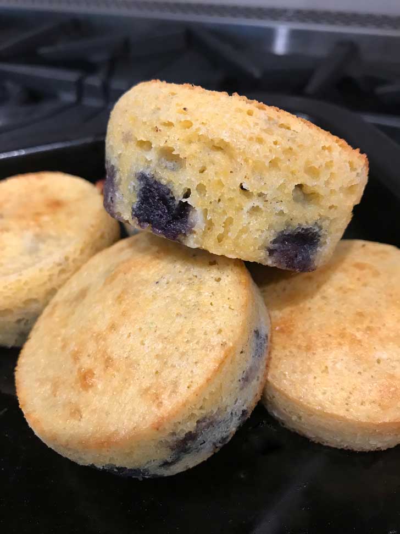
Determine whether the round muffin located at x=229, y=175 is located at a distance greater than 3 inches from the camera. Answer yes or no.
Yes
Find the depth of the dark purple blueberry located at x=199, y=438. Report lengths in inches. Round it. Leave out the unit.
7
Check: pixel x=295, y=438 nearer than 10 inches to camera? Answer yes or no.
Yes
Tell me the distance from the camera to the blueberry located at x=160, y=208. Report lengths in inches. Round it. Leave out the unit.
7
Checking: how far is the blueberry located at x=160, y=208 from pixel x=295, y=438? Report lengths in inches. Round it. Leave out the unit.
3
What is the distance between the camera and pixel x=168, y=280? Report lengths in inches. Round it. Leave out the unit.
8
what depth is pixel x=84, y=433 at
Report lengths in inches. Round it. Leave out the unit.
7
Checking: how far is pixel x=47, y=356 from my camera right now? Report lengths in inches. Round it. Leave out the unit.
8
